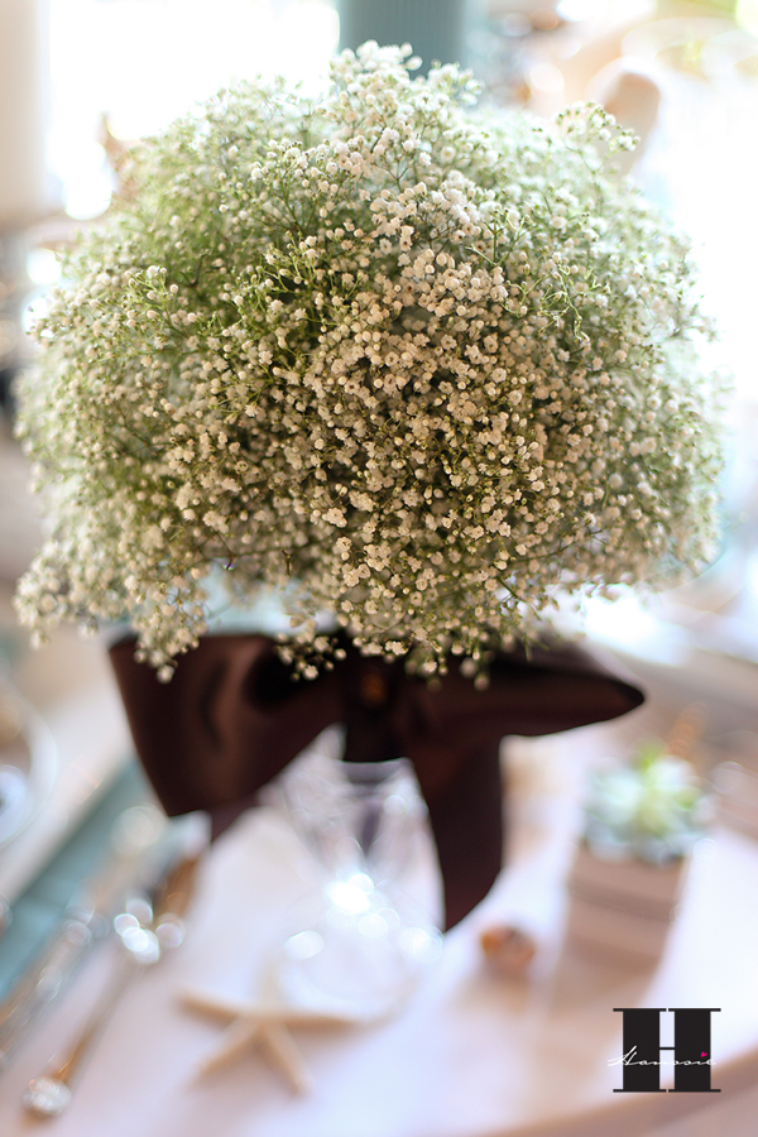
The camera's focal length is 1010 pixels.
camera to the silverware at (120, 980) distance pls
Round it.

17 inches

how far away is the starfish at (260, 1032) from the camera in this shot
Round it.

17 inches

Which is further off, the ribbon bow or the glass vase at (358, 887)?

The glass vase

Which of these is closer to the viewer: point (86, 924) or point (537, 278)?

Point (537, 278)

